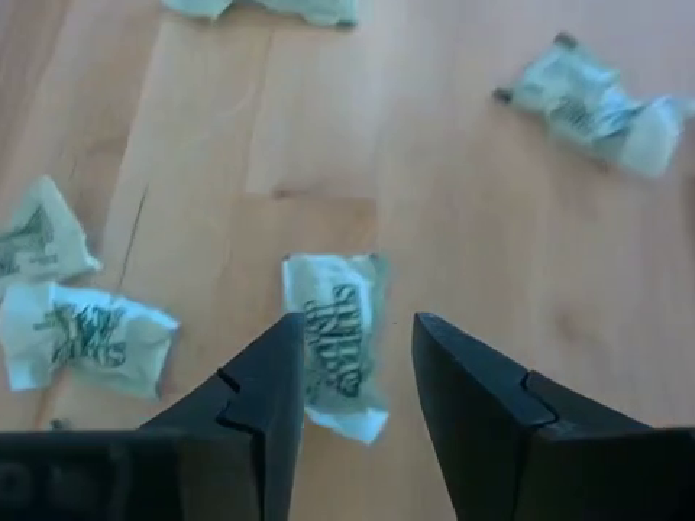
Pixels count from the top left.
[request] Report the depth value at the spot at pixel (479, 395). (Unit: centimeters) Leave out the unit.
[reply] 7.1
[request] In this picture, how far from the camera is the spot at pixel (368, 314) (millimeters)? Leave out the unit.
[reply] 129
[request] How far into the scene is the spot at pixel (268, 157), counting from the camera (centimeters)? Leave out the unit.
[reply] 15.4
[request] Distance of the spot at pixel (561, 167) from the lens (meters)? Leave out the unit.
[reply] 0.143
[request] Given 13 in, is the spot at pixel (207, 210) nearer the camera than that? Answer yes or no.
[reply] Yes.
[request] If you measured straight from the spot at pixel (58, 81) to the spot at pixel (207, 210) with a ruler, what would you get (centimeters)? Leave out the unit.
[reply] 8.8
